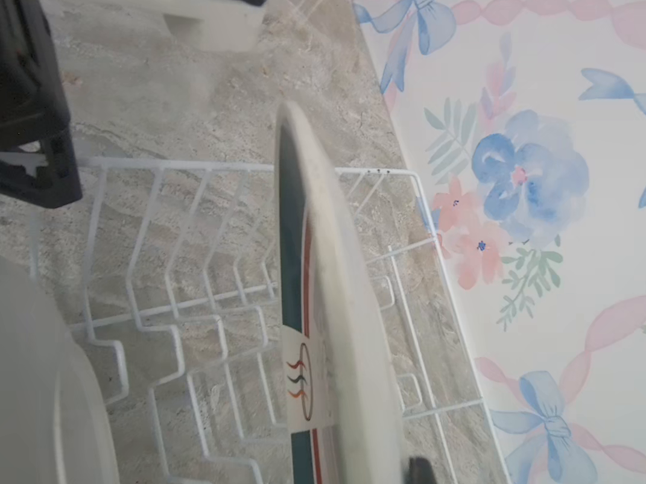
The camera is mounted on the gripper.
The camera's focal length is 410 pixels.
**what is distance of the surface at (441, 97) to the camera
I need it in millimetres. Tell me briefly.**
Close to 550 mm.

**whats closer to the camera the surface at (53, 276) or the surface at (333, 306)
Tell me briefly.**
Pretty sure it's the surface at (333, 306).

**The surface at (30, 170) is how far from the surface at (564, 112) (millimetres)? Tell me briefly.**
The distance is about 483 mm.

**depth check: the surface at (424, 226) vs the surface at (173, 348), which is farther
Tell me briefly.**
It would be the surface at (424, 226).

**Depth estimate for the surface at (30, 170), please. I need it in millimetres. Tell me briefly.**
That's 195 mm.

